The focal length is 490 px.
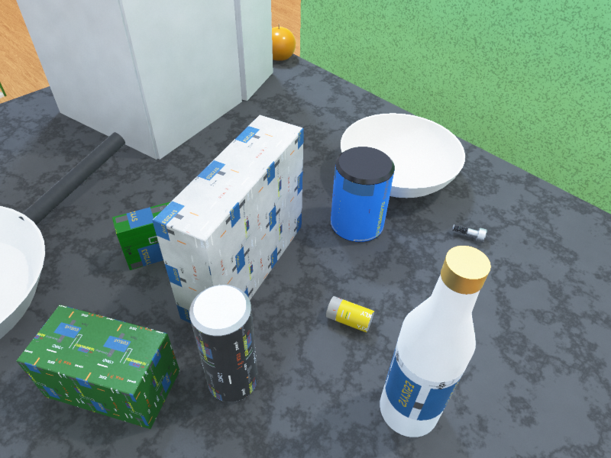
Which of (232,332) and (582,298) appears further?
(582,298)

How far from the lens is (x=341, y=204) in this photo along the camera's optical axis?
62.1cm

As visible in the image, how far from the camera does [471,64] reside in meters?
1.015

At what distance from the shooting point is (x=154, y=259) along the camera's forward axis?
2.035 feet

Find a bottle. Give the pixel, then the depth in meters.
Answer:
[434,346], 0.373 meters

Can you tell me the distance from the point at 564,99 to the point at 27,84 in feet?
7.412

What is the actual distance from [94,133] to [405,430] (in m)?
0.672

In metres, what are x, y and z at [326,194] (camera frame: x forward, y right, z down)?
(0.726, 0.031, -0.052)

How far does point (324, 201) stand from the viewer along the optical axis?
2.345 ft

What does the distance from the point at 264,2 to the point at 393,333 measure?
615mm

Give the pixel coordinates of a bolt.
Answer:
(472,233)

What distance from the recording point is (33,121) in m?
0.839

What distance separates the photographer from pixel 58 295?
588 mm

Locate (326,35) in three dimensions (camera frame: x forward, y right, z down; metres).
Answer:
(1.271, 0.055, -0.505)

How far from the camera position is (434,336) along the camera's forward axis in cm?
37.0

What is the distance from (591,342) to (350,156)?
0.354 metres

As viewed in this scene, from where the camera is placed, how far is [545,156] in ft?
3.275

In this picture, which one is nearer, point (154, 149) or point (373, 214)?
point (373, 214)

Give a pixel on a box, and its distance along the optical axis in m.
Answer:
[235, 214], 0.472 m

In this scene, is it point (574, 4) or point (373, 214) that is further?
point (574, 4)
